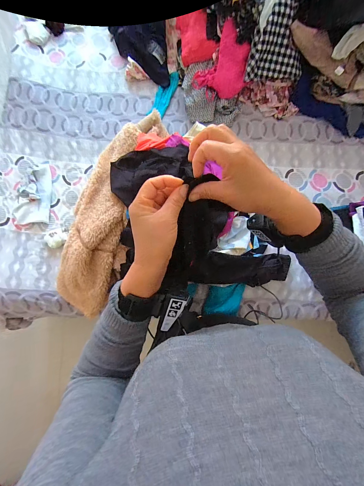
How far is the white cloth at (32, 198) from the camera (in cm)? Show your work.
Endpoints: (36, 165), (30, 224)
True span ≈ 24.4 cm
Span in pixels = √((36 - 30)² + (224 - 165)²) = 59 px
Focal length ≈ 220 px
Distance from the camera = focal length × true span / span in pixels = 220 × 24.4 / 59 = 91.0 cm
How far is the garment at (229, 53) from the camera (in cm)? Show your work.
Endpoints: (233, 20), (194, 86)
True span ≈ 31.5 cm
Span in pixels = √((233 - 194)² + (86 - 20)²) = 77 px
Distance from the camera = focal length × true span / span in pixels = 220 × 31.5 / 77 = 90.0 cm
